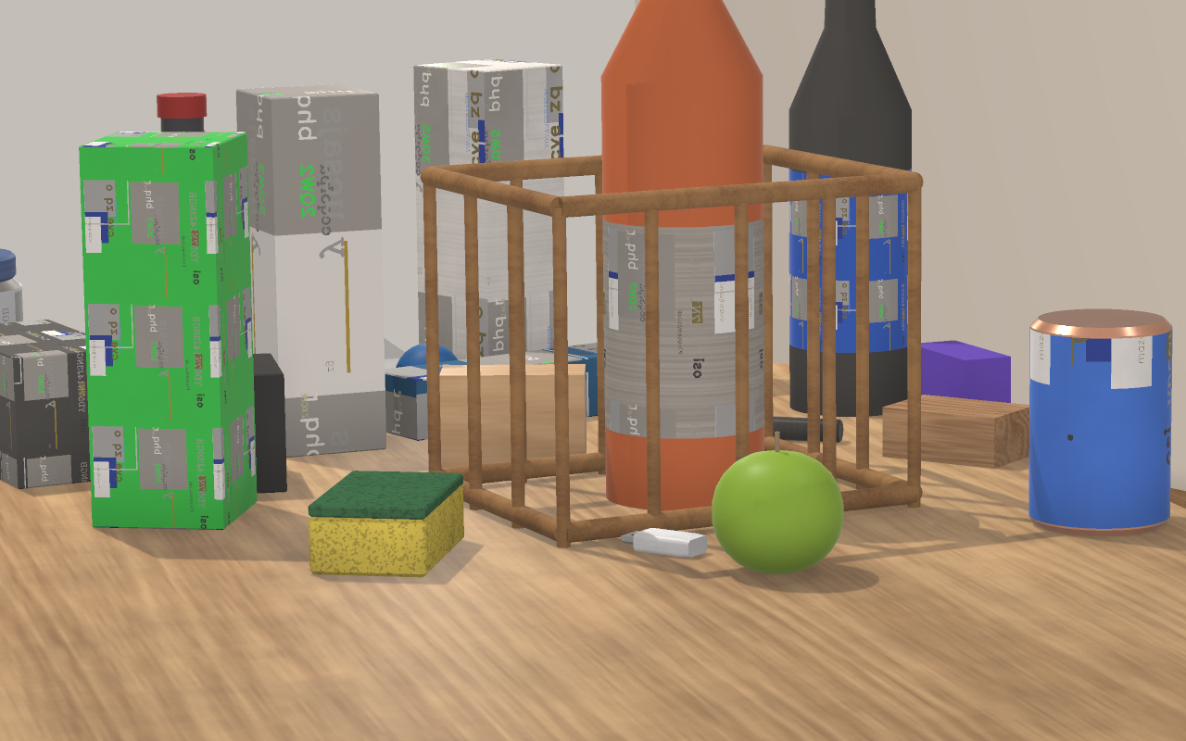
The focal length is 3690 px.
- Find the depth of point (1154, 474). I need it in m.
- 1.92 meters
- In three-dimensional space, how far apart are the plug near (667, 542) and the can near (1100, 421) in m?
- 0.23 meters
- Is the box near (43, 405) further away from the camera than point (1079, 302)?
- no
- distance from camera to the plug near (667, 542) in m?
- 1.89 meters
- So how far away from us is point (618, 467) in this picture in m?
- 2.02 meters
- i need the depth for the can near (1100, 421)
I need it in m.
- 1.91 meters
- Could you work out the distance between the box near (43, 405) and point (840, 372) in m?
- 0.50 meters
